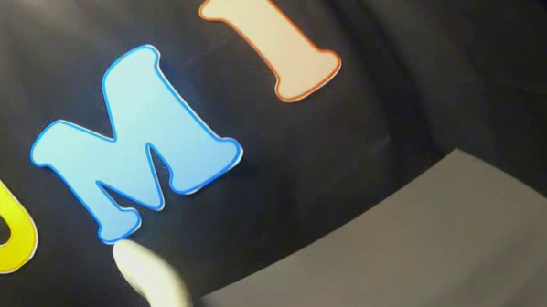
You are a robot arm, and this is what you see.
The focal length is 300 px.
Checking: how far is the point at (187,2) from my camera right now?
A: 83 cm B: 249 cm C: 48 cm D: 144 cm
C
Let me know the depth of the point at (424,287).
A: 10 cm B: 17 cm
B
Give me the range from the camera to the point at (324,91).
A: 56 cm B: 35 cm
A
